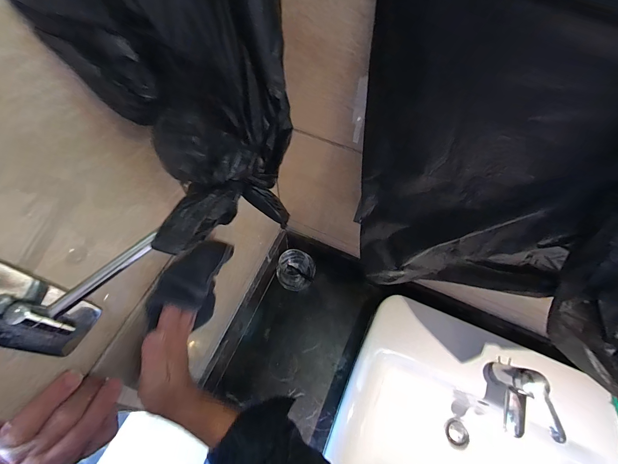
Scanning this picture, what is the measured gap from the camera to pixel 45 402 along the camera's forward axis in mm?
268

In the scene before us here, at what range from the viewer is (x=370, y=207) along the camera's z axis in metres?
0.47

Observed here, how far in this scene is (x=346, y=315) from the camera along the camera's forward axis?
77.5cm

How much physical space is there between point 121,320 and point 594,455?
38.59 inches

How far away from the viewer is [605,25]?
21.0 centimetres

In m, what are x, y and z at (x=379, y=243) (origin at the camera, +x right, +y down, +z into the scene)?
(0.120, 0.020, 0.512)

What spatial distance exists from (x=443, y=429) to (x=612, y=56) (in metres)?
0.78

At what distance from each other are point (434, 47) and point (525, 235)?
0.26 metres

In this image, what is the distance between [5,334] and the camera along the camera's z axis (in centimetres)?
21.3

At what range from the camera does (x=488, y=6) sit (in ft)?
0.74

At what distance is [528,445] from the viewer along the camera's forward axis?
564mm

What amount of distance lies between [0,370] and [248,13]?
33.0 centimetres

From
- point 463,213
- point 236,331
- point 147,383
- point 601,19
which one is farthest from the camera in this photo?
point 236,331

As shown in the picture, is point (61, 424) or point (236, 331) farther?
point (236, 331)

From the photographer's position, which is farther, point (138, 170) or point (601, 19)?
point (138, 170)

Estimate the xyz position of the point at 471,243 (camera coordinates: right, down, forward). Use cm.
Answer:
(24.2, 1.7, 44.6)

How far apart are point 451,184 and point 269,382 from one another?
1.970 ft

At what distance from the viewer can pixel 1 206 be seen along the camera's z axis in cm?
19.4

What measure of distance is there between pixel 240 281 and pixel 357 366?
31.0 cm

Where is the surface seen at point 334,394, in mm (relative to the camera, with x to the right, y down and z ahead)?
(59, 375, 692)

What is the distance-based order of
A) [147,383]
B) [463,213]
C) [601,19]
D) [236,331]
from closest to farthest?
[601,19], [147,383], [463,213], [236,331]

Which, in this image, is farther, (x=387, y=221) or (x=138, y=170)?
(x=387, y=221)

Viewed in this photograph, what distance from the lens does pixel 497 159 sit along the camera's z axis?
1.048 ft
